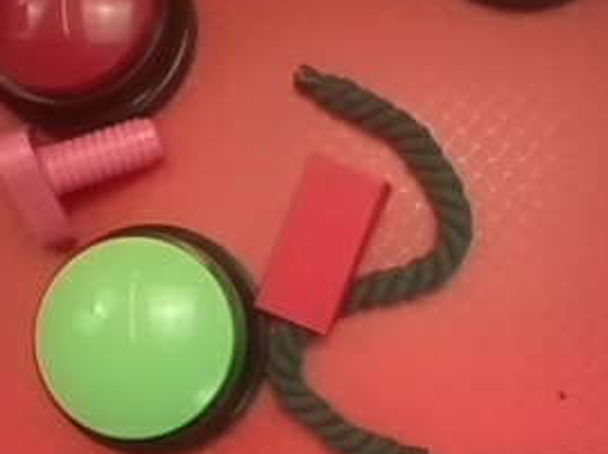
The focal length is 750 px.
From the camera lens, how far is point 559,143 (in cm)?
29.2

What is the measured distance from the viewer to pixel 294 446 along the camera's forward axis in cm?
27.5

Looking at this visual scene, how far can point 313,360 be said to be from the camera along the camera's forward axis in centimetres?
28.2

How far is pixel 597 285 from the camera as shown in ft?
0.917

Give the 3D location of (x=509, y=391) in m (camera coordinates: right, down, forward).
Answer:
(0.078, 0.061, 0.274)

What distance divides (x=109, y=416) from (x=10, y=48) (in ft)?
0.448

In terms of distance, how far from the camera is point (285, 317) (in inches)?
10.73

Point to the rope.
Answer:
(428, 190)

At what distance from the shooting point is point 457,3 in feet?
1.007

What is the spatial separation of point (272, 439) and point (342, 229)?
0.083 meters

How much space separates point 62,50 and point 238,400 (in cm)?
13.9

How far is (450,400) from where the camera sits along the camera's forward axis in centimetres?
27.5

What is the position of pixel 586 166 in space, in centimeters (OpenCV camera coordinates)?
(11.0, -2.5, 29.0)

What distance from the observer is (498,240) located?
0.286 m

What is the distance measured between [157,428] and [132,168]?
3.94 inches
